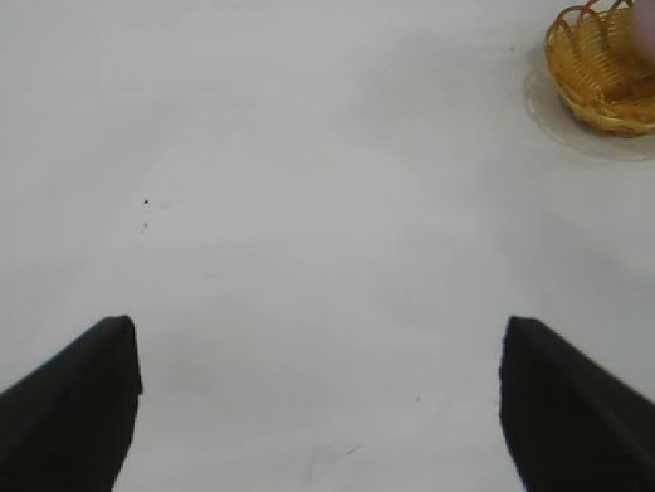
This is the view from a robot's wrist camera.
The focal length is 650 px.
1. So how far away from us is the spot at (611,9) in this picture in cm? No need to be exact.
48 cm
2. How far away from the viewer does the spot at (440,206) sit in cm? No need to be exact.
42 cm
3. Range to the spot at (19,415) in cm? No need to be exact.
9 cm
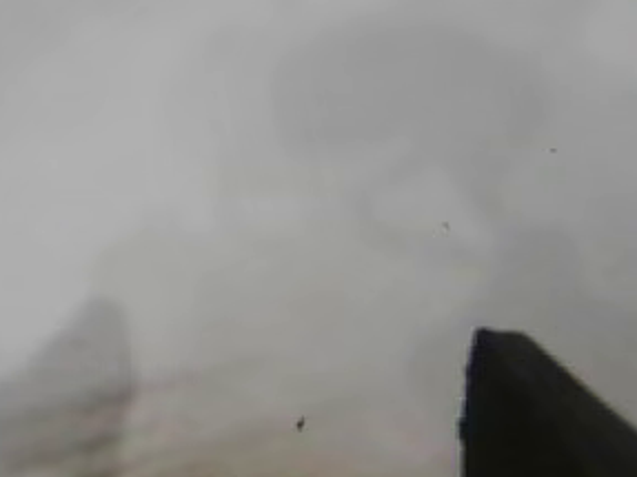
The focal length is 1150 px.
4. So how far away from us is the spot at (225,240) in this picture in cm? No need to be exact.
27 cm
5. How far away from the viewer does the spot at (354,25) sit in cm? No need to be exact.
29 cm
6. Range to the spot at (411,227) in cm? No need to be exact.
29 cm
